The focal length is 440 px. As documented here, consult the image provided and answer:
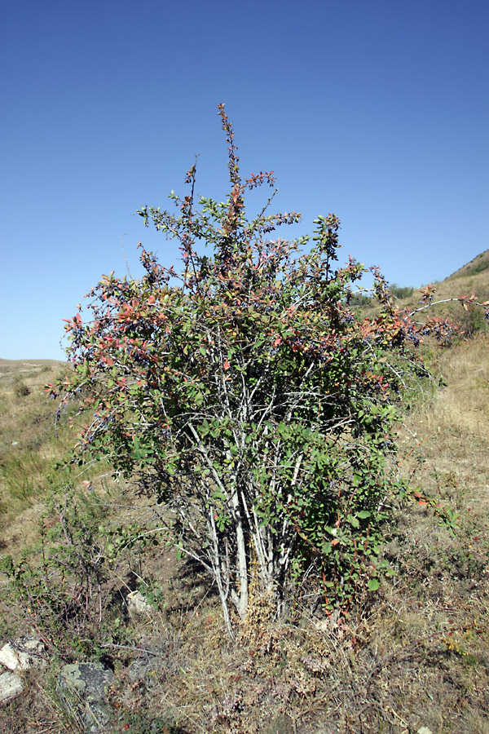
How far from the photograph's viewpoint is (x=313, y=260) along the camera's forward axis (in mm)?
3074

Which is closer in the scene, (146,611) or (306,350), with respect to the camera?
(306,350)

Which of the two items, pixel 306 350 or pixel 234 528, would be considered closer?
pixel 306 350

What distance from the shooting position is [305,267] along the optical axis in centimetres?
311

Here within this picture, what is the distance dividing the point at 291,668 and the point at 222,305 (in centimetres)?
219

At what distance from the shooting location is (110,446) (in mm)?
2785

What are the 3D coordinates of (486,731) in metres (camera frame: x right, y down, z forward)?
(1.16, 1.75, 2.12)

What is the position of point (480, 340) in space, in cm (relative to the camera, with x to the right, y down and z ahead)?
(613, -69, 1152)

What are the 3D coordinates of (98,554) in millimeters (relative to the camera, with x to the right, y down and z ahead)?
(-1124, 1437, 3404)

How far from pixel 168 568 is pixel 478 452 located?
4185 millimetres

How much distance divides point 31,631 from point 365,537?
260 cm

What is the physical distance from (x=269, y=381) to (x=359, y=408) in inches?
26.0

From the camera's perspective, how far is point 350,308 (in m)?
3.11

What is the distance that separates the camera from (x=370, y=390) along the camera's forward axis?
10.00 ft

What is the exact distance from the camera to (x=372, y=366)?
282cm

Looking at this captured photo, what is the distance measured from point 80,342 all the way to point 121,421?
0.53 m

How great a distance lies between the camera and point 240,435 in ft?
9.26

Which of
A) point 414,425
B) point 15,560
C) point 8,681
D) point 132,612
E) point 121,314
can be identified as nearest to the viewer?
point 121,314

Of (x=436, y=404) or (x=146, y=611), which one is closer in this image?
(x=146, y=611)

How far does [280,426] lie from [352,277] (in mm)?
1244

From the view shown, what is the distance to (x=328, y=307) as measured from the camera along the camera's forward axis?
302 cm

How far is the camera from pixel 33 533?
5.93 meters

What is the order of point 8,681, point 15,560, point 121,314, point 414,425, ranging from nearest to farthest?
point 121,314
point 8,681
point 15,560
point 414,425
